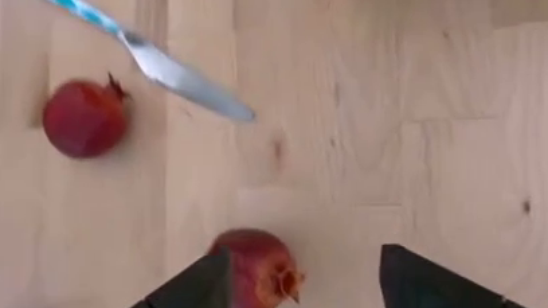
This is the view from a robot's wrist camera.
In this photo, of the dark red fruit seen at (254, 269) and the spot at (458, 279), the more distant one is the dark red fruit seen at (254, 269).
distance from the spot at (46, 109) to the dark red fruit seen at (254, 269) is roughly 15.5 cm
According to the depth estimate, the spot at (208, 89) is 26.7 cm from the camera.
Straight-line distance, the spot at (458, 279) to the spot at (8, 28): 35.0 cm.
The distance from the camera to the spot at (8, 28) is 31.8 cm.
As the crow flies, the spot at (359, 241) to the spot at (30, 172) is 23.0 cm.
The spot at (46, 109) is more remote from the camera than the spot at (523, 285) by 4.3 cm.
